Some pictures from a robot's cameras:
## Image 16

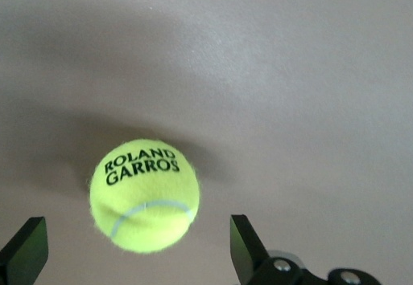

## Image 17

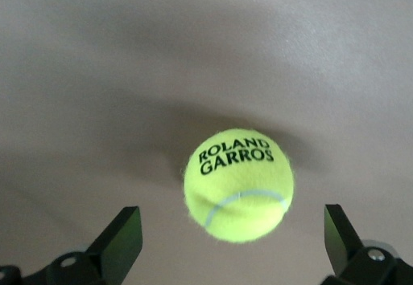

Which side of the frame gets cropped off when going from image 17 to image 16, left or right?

left

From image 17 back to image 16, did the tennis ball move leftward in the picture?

yes

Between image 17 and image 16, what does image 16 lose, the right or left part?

left

